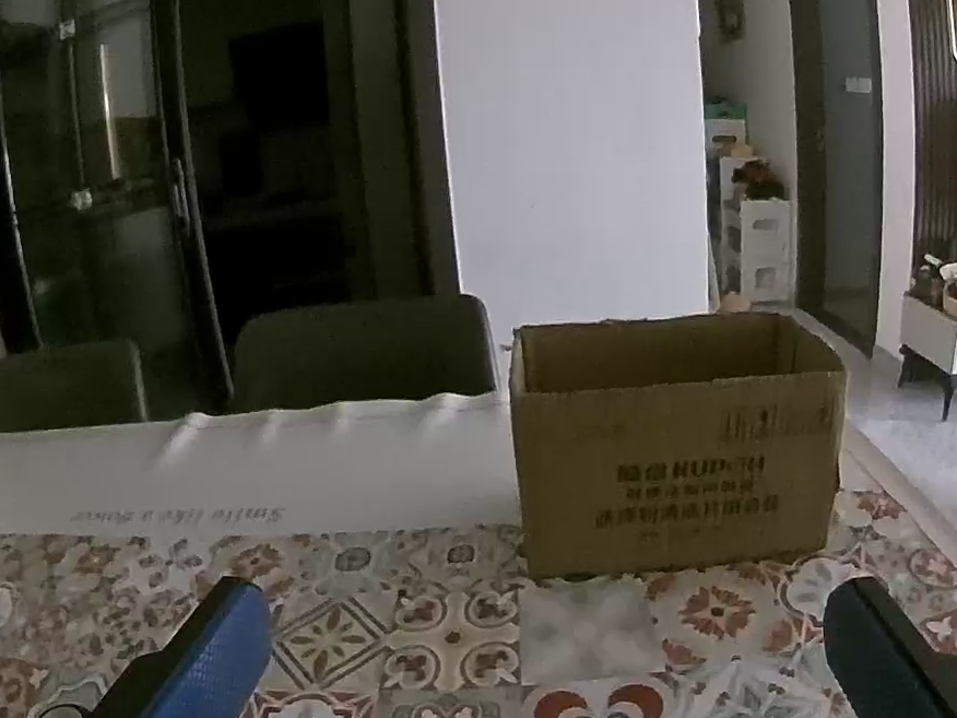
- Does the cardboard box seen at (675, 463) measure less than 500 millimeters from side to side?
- Yes
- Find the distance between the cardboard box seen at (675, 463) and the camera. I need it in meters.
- Somewhere near 0.448 meters.
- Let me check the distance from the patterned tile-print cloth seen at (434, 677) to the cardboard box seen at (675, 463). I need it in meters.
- Estimated: 0.214 meters.
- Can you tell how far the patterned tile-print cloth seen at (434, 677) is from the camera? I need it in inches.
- Roughly 15.8 inches.
